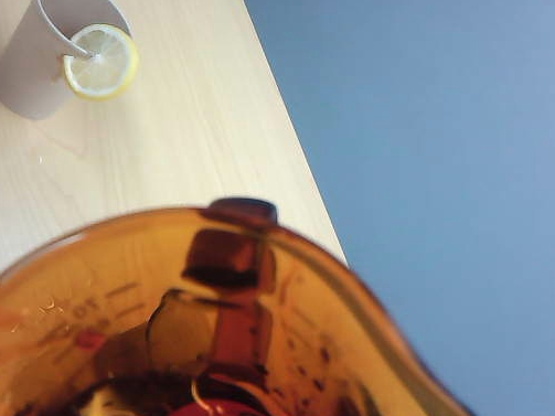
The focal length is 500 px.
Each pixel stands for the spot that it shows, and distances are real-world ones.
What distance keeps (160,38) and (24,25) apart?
0.260 m

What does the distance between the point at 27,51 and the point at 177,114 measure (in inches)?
8.23

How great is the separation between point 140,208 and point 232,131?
205 millimetres

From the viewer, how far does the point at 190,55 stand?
1.994ft

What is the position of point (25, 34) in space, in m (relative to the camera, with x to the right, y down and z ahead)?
(-0.168, -0.116, 0.329)

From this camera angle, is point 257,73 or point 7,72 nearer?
point 7,72

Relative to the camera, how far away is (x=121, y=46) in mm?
329

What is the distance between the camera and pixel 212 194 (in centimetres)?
51.8

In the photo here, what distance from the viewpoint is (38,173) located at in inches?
14.48

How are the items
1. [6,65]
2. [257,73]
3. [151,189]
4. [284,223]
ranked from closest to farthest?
[6,65] → [151,189] → [284,223] → [257,73]

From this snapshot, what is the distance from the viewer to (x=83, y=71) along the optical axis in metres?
0.325

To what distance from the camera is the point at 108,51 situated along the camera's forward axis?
12.92 inches

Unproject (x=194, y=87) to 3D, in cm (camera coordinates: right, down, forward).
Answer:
(-9.7, -14.2, 58.4)

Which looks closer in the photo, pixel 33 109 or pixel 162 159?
pixel 33 109

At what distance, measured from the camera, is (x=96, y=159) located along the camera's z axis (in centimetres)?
41.8

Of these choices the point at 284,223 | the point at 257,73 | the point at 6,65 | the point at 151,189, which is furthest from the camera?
the point at 257,73

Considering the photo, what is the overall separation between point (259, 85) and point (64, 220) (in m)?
0.419

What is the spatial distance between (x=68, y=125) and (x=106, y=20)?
0.093m

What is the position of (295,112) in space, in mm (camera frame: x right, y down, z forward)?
(26, -144, 751)

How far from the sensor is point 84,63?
1.067ft

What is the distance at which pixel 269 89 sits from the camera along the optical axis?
0.737 meters

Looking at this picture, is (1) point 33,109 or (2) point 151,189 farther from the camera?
(2) point 151,189

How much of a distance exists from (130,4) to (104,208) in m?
0.281
